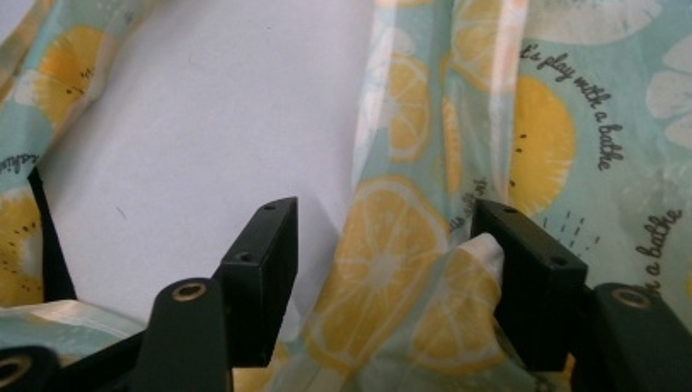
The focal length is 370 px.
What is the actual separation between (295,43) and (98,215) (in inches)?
3.59

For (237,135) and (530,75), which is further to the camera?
(237,135)

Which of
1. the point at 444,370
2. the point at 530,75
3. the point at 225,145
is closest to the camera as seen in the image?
the point at 444,370

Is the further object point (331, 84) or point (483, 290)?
point (331, 84)

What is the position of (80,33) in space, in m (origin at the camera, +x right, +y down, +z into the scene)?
(-0.094, -0.058, 0.131)

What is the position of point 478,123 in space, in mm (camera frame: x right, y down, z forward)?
(35, -19, 97)

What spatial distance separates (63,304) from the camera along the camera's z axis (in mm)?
96

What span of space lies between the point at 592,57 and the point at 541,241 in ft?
0.188

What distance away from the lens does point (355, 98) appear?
12.9 cm

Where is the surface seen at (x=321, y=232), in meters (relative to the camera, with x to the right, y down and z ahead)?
(-0.007, 0.010, 0.105)

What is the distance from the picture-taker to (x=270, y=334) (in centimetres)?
7.0

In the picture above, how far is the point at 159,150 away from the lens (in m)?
0.127

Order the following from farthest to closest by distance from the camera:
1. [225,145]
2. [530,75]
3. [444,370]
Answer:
[225,145], [530,75], [444,370]

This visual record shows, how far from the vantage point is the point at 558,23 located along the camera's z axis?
0.100 meters

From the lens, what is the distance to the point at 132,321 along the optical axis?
0.316 ft

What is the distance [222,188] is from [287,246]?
0.157 ft

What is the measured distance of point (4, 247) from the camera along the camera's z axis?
0.102 m

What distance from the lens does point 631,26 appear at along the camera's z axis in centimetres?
9.5

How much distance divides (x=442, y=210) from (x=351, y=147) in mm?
42

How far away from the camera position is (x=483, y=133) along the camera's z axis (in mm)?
95

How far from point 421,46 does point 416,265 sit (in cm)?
5.9

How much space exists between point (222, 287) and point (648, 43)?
116mm

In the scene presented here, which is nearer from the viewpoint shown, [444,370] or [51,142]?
[444,370]
